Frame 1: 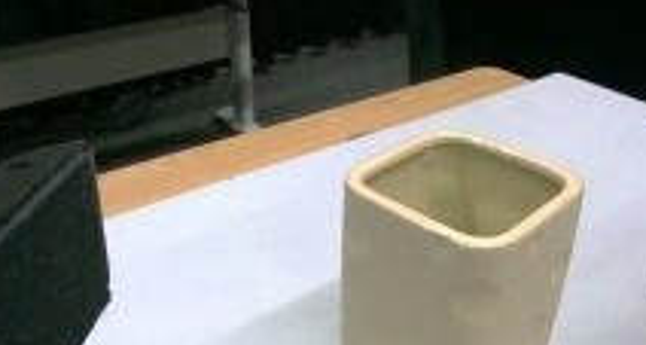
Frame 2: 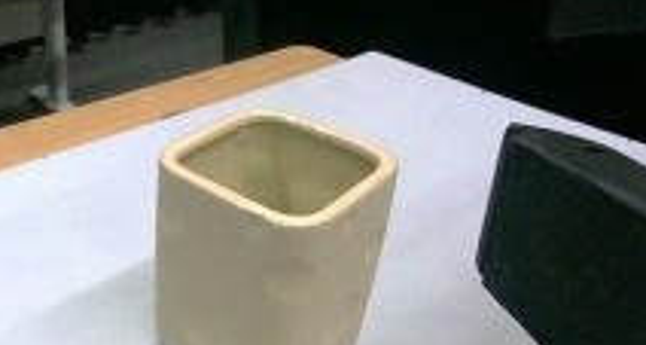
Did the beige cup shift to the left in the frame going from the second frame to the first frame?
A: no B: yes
A
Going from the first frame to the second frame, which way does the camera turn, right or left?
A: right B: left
A
